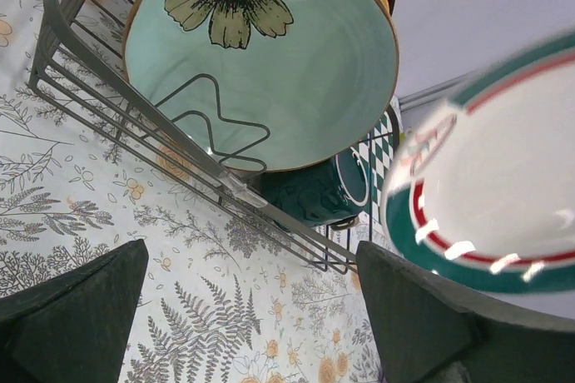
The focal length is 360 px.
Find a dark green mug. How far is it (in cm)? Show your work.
Location: (318, 191)
Edge pixels: (309, 166), (326, 224)
Size in the image = sqrt((326 - 309)^2 + (224 - 166)^2) = 60 px
Real size: about 6.4 cm
Depth = focal length * real size / size in the image = 360 * 6.4 / 60 = 38.4 cm
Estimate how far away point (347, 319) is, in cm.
51.6
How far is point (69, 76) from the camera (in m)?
0.251
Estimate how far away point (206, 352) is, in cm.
31.7
